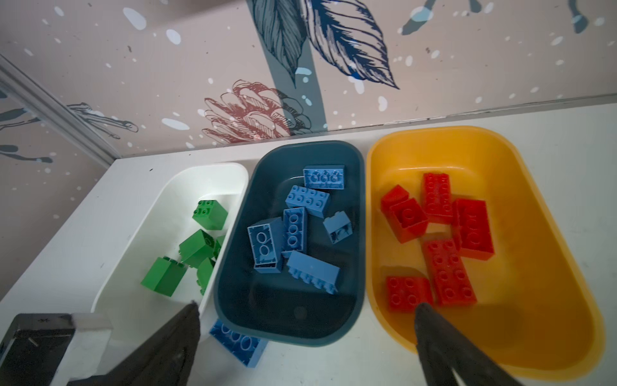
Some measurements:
Query: Would shoving the yellow plastic tub @ 534,323 leftward bring it closer to the middle of the picture?
Result: Yes
Query: If the green lego @ 164,276 were pushed a little toward the right edge of the frame, would it get farther from the centre?
Result: No
